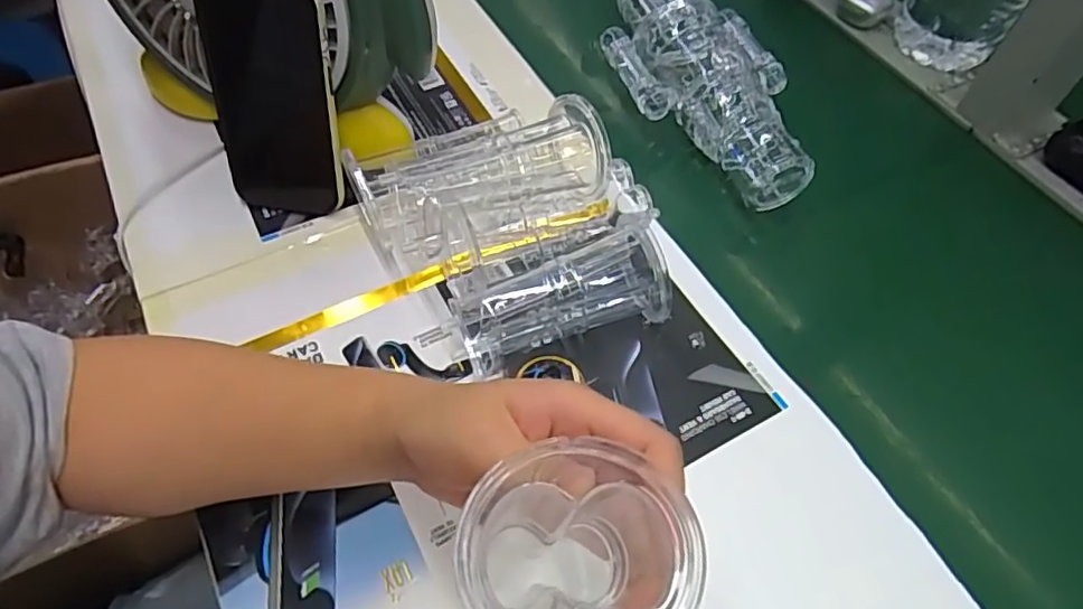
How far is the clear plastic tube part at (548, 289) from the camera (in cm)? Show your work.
Edge pixels: (455, 336), (666, 265)
True span ≈ 13.4 cm
Span in pixels = √((666 − 455)² + (336 − 265)²) = 223 px
Focal length ≈ 660 px
Distance = focal length × true span ÷ span in pixels = 660 × 13.4 ÷ 223 = 39.7 cm
